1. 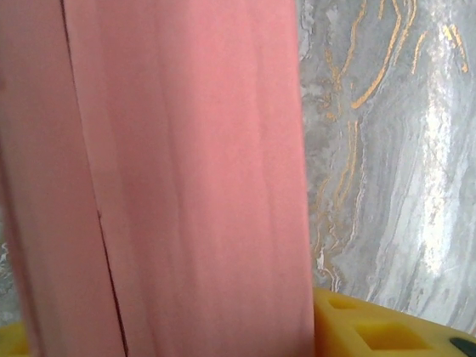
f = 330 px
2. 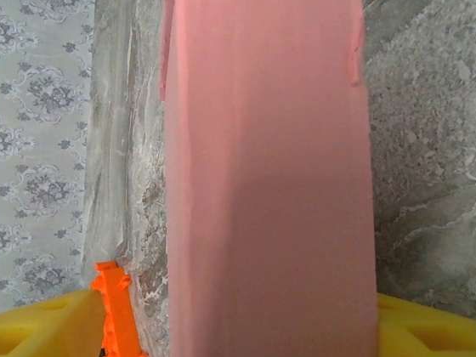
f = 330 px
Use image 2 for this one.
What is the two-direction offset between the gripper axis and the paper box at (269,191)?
Translate 0.9 cm to the right and 4.3 cm up.
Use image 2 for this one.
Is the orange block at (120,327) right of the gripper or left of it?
For the orange block at (120,327), it's left.
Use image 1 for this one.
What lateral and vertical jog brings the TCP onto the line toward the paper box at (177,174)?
0.7 cm to the left and 4.8 cm up in the gripper's frame.
